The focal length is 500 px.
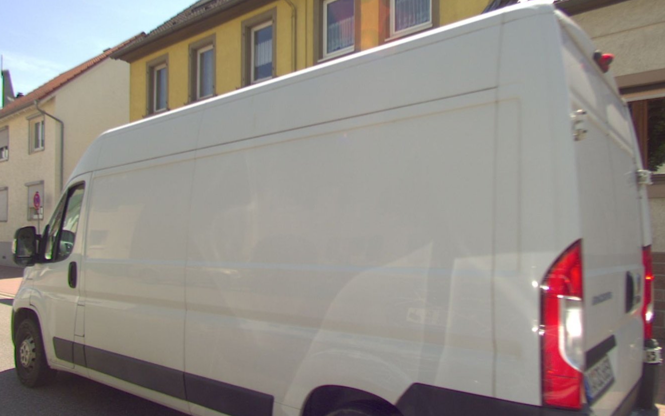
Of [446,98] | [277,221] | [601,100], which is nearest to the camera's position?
[601,100]

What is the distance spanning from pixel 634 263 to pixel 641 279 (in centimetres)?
6

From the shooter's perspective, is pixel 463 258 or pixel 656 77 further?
pixel 463 258

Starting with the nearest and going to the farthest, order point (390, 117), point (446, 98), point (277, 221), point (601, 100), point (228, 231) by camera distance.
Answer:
point (601, 100)
point (446, 98)
point (390, 117)
point (277, 221)
point (228, 231)

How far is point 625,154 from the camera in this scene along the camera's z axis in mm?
1723

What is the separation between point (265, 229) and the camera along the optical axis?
2759 mm

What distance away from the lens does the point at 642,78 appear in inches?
68.0

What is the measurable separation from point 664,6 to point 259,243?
2.00 metres

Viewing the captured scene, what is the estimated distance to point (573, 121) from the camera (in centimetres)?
186

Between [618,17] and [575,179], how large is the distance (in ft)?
1.90

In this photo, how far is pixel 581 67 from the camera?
1.85 m

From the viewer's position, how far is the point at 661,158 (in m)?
1.66

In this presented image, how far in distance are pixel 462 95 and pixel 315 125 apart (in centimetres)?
81

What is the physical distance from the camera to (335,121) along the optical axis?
255cm

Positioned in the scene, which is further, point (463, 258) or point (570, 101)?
point (463, 258)

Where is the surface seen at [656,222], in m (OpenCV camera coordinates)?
(1.04, 0.05, 1.64)

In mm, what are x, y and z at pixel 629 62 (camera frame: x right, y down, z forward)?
(1010, -479, 1748)

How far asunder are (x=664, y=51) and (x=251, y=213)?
2028 millimetres

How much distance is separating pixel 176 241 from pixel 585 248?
2.41 meters

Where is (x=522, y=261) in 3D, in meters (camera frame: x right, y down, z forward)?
(0.71, 0.20, 1.88)

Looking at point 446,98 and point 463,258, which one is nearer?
point 463,258

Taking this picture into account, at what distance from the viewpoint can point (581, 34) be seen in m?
1.88

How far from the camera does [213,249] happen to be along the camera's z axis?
304 centimetres
